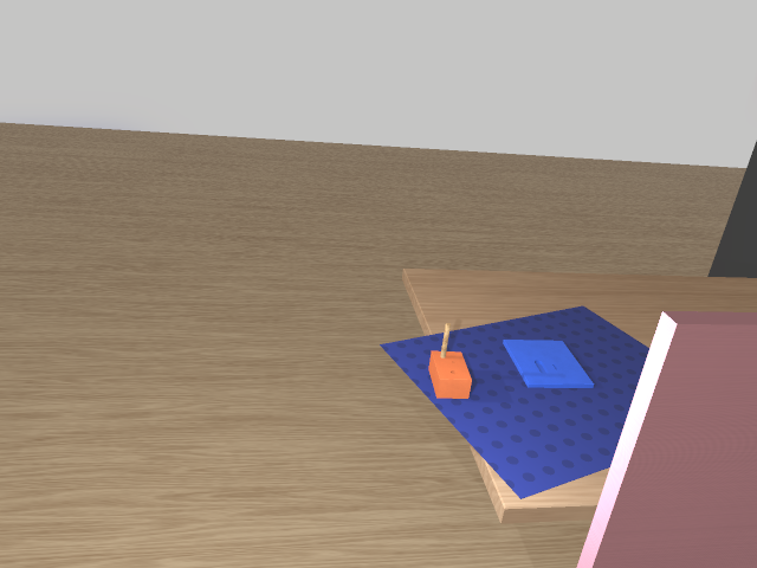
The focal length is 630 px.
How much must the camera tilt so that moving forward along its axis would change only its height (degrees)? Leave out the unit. 64
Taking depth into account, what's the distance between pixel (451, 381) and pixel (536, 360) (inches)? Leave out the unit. 8.3
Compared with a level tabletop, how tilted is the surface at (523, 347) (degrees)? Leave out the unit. 0
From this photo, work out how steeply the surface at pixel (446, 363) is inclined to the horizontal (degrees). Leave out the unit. 1
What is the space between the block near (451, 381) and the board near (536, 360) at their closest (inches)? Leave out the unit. 4.3
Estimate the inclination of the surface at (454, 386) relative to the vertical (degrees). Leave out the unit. 0
